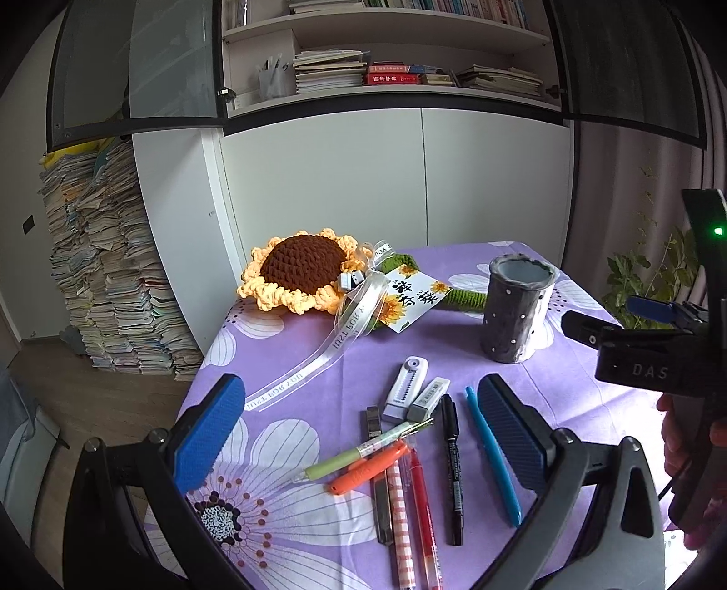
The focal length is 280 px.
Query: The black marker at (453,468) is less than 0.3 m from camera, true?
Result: Yep.
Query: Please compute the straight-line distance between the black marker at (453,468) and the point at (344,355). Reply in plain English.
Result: The distance from the black marker at (453,468) to the point at (344,355) is 0.174 m.
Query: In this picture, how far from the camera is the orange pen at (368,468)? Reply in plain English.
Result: The camera sees the orange pen at (368,468) at a depth of 0.177 m.
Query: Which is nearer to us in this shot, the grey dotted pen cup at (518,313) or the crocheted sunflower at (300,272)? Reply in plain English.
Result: Comparing the grey dotted pen cup at (518,313) with the crocheted sunflower at (300,272), the nearer to the camera is the grey dotted pen cup.
